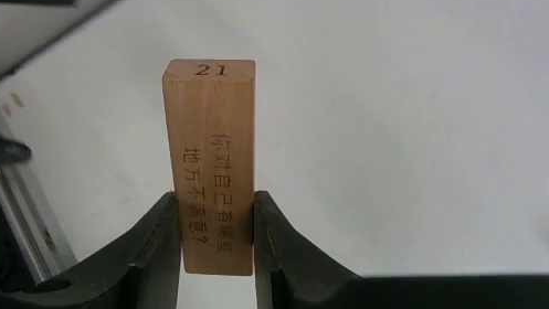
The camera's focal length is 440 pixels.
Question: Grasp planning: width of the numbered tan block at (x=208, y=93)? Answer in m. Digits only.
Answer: 0.023

